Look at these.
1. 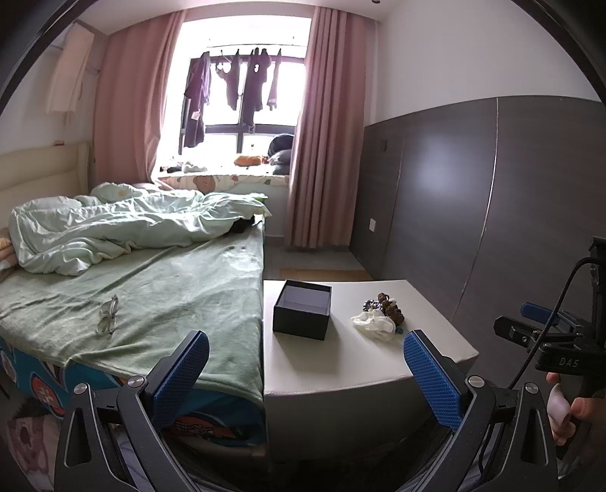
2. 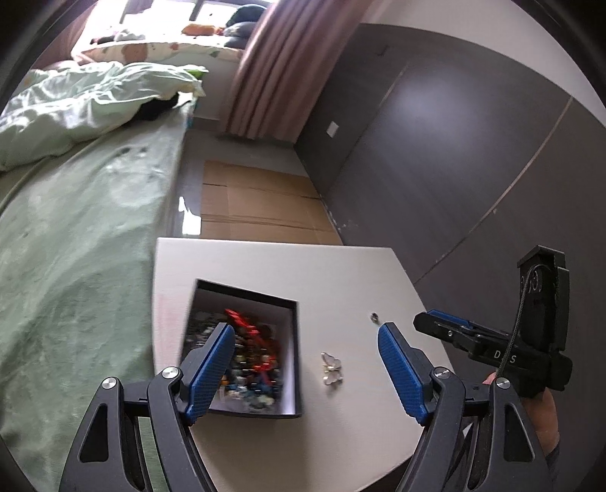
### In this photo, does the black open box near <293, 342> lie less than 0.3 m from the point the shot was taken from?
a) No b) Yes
b

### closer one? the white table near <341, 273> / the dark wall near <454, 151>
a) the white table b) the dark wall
a

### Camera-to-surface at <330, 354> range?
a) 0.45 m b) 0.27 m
b

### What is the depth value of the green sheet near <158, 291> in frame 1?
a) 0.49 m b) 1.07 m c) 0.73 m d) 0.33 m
a

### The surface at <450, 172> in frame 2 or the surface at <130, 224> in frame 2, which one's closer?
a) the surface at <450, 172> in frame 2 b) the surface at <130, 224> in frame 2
b

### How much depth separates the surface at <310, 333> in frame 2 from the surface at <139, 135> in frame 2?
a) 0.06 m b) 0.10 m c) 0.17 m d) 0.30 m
b

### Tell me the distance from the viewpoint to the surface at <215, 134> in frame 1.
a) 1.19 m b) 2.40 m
b

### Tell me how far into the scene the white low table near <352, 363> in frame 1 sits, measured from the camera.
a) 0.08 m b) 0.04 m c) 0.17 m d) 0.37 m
d

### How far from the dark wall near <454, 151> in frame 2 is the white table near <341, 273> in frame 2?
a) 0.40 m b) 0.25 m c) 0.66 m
c

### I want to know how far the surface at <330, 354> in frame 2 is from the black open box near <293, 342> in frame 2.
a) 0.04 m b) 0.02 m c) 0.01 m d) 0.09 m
d

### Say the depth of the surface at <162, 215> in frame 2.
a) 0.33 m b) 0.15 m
a

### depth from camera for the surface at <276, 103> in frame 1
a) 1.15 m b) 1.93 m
b

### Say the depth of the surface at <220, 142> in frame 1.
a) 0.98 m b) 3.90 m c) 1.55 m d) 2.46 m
d

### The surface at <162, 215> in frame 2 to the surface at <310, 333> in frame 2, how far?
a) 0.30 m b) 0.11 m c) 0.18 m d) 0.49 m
a

